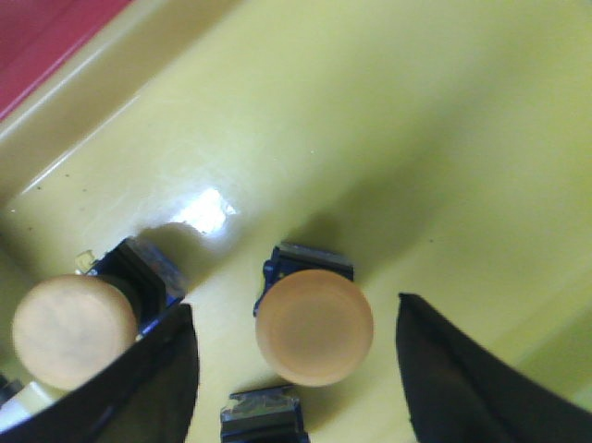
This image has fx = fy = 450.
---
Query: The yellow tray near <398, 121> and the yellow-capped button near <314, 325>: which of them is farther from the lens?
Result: yellow tray
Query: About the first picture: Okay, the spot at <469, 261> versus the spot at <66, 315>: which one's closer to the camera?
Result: spot at <66, 315>
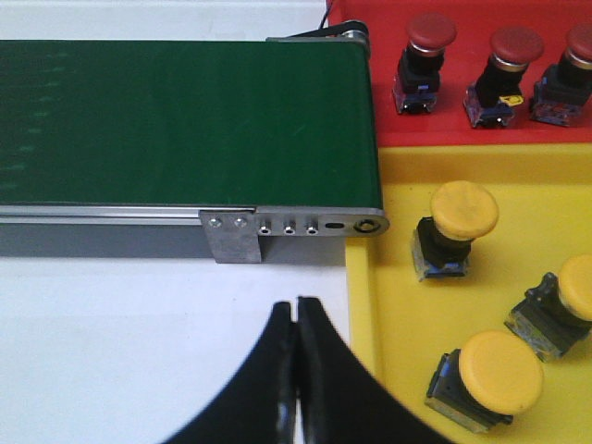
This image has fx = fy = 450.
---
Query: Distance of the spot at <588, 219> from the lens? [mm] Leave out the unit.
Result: 344
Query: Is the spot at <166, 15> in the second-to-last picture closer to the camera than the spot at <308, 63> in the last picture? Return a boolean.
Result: true
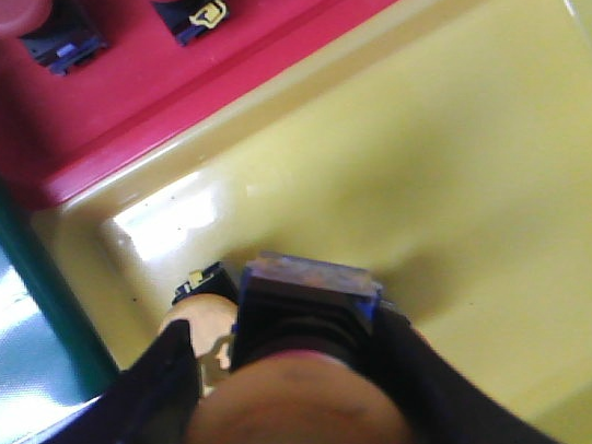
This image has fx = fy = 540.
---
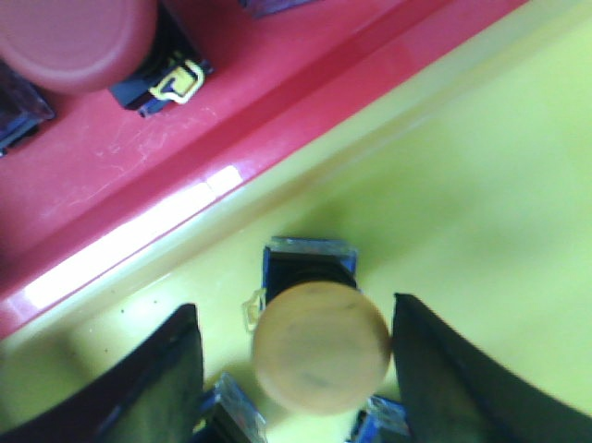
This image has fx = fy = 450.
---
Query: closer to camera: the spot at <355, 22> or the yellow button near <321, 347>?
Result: yellow button near <321, 347>
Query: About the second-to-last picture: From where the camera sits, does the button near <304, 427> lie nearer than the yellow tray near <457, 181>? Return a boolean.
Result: true
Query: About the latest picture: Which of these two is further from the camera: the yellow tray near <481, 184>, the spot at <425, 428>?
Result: yellow tray near <481, 184>
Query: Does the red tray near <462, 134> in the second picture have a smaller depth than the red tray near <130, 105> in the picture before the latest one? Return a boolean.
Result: false
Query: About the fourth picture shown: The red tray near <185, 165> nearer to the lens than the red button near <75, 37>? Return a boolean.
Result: false
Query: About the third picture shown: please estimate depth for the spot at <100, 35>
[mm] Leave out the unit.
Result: 262
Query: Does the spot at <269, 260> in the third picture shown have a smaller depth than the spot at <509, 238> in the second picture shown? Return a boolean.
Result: true
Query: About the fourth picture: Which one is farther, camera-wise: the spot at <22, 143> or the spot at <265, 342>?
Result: spot at <22, 143>
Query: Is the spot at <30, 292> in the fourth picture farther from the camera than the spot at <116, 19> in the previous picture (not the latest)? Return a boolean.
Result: false
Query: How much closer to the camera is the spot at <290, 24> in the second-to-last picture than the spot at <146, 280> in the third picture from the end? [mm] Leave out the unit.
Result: 46
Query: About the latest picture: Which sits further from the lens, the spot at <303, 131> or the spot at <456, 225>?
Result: spot at <456, 225>
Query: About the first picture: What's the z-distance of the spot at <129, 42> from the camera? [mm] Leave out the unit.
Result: 188
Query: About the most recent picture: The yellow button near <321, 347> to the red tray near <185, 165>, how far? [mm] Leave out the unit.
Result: 85
